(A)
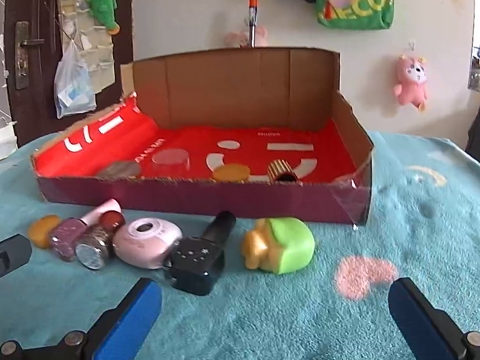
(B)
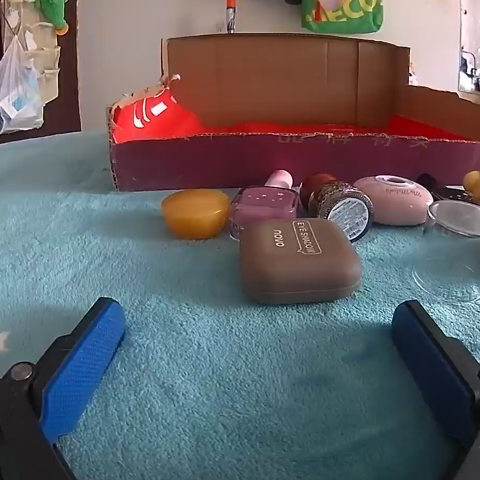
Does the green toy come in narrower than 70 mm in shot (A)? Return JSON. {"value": true}
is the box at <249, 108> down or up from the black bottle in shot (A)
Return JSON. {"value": "up"}
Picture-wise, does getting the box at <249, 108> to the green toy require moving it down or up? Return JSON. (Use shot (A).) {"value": "down"}
